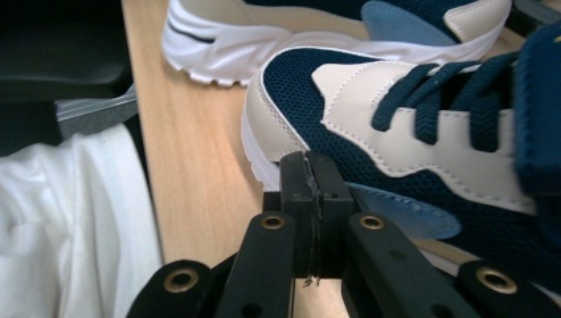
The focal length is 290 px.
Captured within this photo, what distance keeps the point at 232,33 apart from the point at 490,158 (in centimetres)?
14.4

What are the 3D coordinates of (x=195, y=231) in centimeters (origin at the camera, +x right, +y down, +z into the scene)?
(-4.0, 3.4, 13.5)

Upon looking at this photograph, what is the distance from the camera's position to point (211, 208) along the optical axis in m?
0.141

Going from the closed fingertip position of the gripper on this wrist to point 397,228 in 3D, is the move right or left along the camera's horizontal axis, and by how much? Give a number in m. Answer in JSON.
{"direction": "right", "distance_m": 0.019}

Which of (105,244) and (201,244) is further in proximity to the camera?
(105,244)

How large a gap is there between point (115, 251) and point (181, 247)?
3.66 inches

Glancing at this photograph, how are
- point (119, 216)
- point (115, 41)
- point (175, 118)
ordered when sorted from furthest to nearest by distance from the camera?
point (115, 41) > point (119, 216) > point (175, 118)

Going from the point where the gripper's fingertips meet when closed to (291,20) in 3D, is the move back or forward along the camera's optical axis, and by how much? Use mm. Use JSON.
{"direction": "forward", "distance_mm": 54}

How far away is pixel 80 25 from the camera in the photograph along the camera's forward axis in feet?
0.908

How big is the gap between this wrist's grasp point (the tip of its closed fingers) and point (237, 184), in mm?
48

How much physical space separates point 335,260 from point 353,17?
0.470 ft

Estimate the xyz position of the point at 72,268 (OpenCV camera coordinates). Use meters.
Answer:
(-0.128, 0.068, 0.176)

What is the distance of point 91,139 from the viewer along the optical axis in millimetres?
247

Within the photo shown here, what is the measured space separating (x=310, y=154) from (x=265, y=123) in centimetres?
3.7

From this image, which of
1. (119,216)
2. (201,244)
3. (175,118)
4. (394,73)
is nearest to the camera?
(394,73)

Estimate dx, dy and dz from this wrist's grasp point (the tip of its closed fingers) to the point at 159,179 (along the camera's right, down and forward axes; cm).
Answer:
(-7.3, 0.5, 4.0)

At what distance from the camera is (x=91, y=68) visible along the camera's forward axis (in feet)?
0.800

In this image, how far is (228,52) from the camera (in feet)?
0.577

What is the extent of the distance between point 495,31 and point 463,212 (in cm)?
15.6

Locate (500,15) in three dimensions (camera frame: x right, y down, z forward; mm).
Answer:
(137, -89, 177)

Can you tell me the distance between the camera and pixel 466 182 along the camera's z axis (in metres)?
0.086

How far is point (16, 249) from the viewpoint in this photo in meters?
0.156

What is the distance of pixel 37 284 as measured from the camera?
15.3 centimetres

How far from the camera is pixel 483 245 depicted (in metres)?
0.084

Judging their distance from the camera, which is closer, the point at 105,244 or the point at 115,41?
the point at 105,244

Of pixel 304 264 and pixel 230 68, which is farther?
pixel 230 68

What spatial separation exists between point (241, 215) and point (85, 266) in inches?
4.59
